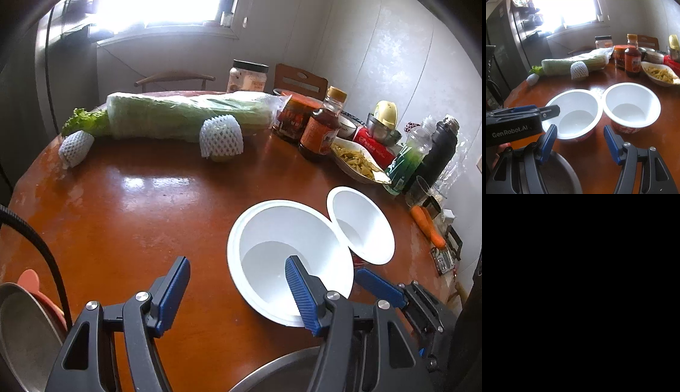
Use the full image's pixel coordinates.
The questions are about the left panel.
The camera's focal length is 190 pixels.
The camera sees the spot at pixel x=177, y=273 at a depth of 9.5 cm.
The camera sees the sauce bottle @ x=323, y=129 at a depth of 28.3 cm.
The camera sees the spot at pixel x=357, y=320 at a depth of 6.1 cm.
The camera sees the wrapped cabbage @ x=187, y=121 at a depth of 24.5 cm.
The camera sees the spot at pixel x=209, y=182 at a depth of 24.0 cm.
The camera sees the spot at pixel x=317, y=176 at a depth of 30.6 cm.
